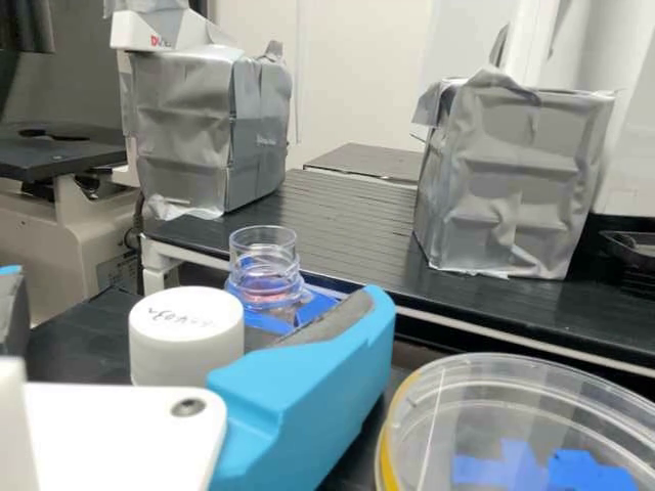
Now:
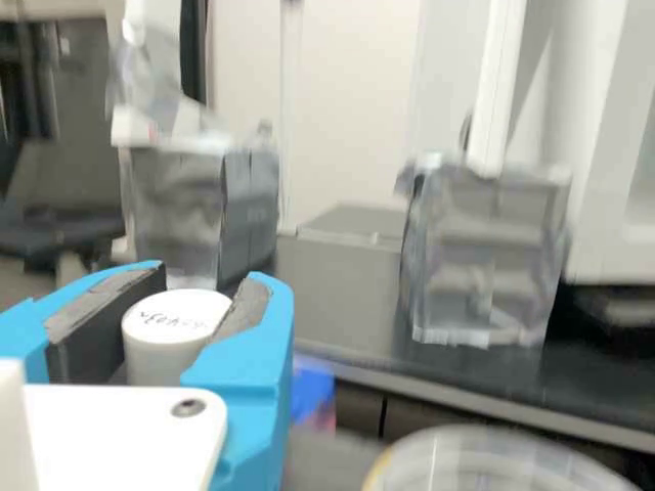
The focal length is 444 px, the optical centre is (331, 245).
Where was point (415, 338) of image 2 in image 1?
[430, 270]
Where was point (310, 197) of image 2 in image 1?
[318, 140]
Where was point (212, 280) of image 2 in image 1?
[218, 212]
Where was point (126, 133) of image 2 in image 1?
[126, 40]
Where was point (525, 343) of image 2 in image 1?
[546, 281]
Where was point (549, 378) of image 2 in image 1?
[570, 318]
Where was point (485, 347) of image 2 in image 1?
[504, 282]
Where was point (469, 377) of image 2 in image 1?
[487, 309]
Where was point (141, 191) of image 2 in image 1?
[143, 108]
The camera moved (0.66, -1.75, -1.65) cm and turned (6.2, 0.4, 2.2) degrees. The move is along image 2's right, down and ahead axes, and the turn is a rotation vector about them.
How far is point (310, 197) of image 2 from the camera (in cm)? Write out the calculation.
Same point in image 1: (318, 140)
Lens distortion: small
Without the rotation = (318, 140) rotated by (-6.2, -0.4, -2.2) degrees = (312, 190)
Shift in y = 190 - 197 = -7 px, too small to triangulate
Depth ~ 117.1 cm
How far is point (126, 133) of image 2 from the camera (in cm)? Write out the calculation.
Same point in image 1: (126, 40)
Lens distortion: small
Without the rotation = (126, 40) rotated by (-6.2, -0.4, -2.2) degrees = (124, 103)
Shift in y = 103 - 133 = -30 px
Pixels from centre = 103 - 245 = -142 px
Depth = (focal length * move down - pixels from centre * move ahead) / shift = (444 * (-1.75) - (-142) * (-1.65)) / (-30) = (-777 - 234.3) / (-30) = -1011.3 / (-30) = 33.7 cm
